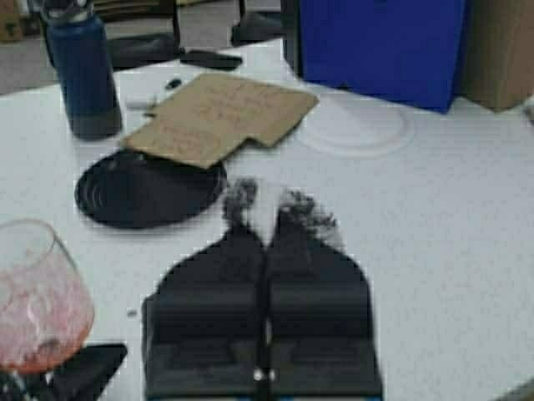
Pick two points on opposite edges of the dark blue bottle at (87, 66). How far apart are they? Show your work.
Real size ≈ 8.0 cm
Endpoints: (57, 73), (109, 62)
Size in the image = √((109 - 57)² + (73 - 62)²) = 53 px
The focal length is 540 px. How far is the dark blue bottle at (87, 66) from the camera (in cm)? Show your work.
Depth = focal length × real size / size in the image = 540 × 8.0 / 53 = 81.5 cm
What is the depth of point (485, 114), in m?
0.960
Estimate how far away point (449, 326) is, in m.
0.580
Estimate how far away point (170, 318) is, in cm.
10.1
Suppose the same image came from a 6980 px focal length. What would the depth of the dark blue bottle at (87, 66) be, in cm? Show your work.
Depth = focal length × real size / size in the image = 6980 × 8.0 / 53 = 1053.6 cm
